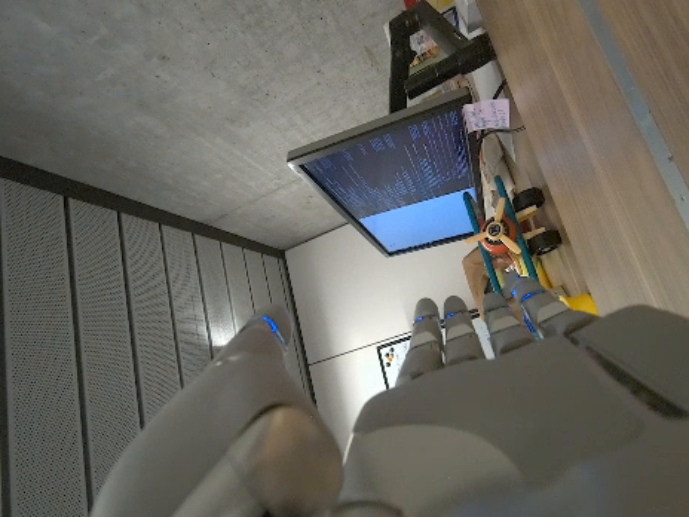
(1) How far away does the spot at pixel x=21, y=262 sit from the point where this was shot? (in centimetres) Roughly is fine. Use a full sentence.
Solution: Relative to the camera, the spot at pixel x=21, y=262 sits at a depth of 128 centimetres.
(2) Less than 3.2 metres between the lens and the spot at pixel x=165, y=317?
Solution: Yep.
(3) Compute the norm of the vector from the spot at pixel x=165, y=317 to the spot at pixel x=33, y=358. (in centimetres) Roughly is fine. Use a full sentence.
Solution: Measured in 3D, the distance from the spot at pixel x=165, y=317 to the spot at pixel x=33, y=358 is 50 centimetres.
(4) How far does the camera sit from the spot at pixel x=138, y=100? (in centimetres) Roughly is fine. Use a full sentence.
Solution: Seen from the camera, the spot at pixel x=138, y=100 lies at a depth of 124 centimetres.
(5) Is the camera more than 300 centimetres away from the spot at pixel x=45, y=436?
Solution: Nope.
